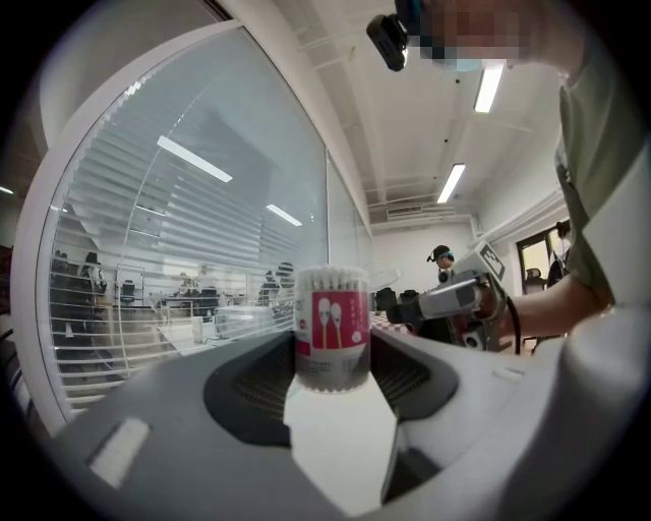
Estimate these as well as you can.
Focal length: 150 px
Quick one: depth of the surface at (292, 307), in centimeters? Leave out the unit.
Answer:
61.4
Looking at this photo, what's the depth of the surface at (252, 303), in centimeters? Leave out the unit.
Answer:
43.2
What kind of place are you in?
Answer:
An indoor office or workspace
Distance from the pink label @ (333, 329) to the surface at (235, 251), in centimeters? Leave out the unit.
Answer:
41.2
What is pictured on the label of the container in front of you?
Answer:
The label shows two white-tipped cotton swabs on a pink background.
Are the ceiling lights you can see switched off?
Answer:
No, the ceiling lights are glowing brightly.
I need to know: is the surface at (235, 251) nearer the camera than the pink label @ (333, 329) is?
Answer:
no
